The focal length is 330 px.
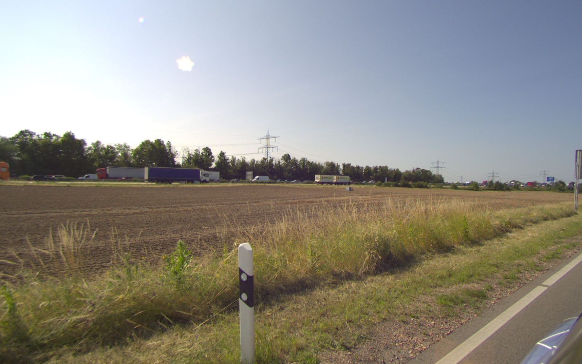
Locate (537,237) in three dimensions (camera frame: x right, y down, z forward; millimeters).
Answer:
(7650, 1638, 10192)

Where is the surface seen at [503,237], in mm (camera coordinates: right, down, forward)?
(6915, 1738, 10668)

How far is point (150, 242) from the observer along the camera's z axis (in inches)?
444

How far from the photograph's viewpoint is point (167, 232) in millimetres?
13444

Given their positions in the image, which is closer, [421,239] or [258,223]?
[421,239]

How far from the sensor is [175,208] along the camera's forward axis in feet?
77.7

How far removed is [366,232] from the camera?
264 inches

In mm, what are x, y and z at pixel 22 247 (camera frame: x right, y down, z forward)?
(-8480, 1976, 10134)

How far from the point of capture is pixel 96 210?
21393mm

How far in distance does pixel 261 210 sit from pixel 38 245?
13732 mm

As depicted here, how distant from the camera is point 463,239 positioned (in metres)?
9.62

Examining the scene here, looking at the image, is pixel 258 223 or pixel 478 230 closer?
pixel 478 230

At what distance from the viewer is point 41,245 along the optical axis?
10.5 metres

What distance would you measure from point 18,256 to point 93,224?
6570mm

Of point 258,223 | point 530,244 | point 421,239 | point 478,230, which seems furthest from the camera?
point 258,223

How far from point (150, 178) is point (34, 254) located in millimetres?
74661

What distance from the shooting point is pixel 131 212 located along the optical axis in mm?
20951

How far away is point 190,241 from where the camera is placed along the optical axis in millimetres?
11515

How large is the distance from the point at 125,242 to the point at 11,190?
151ft

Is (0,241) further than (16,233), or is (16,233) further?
(16,233)

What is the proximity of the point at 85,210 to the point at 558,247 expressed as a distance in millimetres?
23783

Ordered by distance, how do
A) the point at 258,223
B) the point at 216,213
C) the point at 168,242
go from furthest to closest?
the point at 216,213 > the point at 258,223 > the point at 168,242

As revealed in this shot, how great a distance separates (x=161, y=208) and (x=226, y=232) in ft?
41.0
